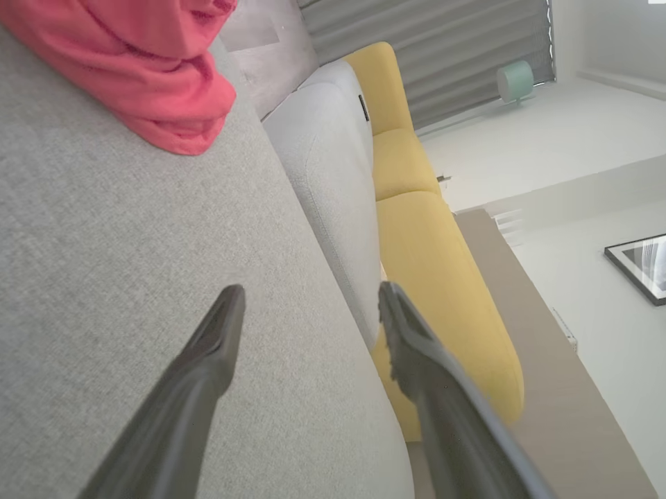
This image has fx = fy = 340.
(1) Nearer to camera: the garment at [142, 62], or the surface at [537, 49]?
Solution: the garment at [142, 62]
